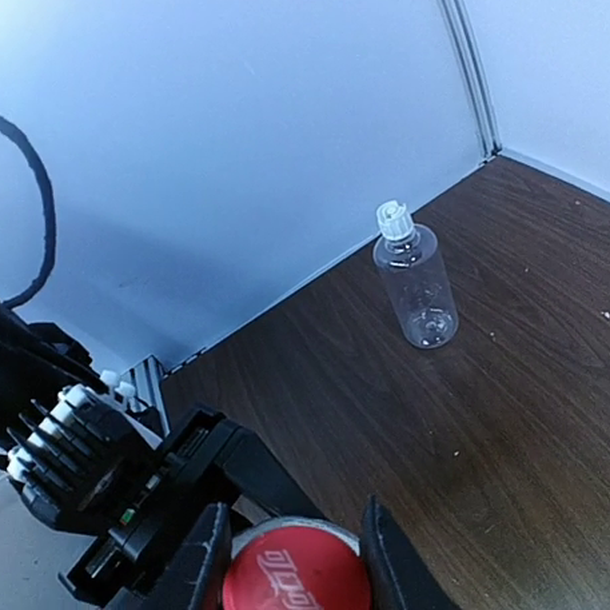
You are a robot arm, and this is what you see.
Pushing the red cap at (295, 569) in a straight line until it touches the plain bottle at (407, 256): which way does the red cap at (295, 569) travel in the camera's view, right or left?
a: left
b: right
b: right
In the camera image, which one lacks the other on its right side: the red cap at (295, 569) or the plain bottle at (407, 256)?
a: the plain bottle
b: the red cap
a: the plain bottle
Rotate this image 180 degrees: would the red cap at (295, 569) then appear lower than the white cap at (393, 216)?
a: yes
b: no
b: no
